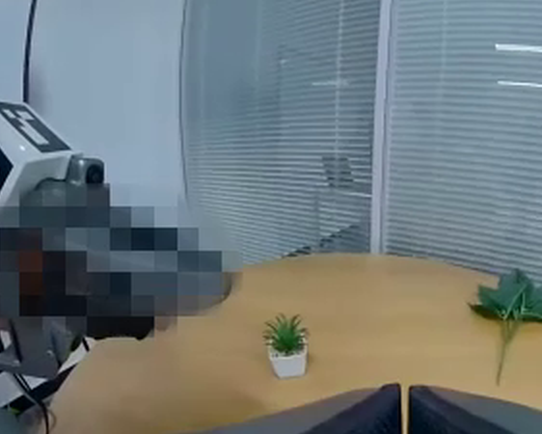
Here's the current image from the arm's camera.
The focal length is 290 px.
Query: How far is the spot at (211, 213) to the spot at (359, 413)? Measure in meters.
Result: roughly 1.507 meters
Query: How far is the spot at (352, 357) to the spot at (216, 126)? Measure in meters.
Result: roughly 1.225 meters
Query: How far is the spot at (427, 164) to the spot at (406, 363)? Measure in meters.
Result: roughly 0.606 meters
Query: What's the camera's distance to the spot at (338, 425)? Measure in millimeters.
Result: Depth: 70 millimeters.
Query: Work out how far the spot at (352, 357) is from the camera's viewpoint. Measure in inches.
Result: It's 17.4 inches away.
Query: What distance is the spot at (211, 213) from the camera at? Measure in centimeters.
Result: Approximately 154.8 centimeters.
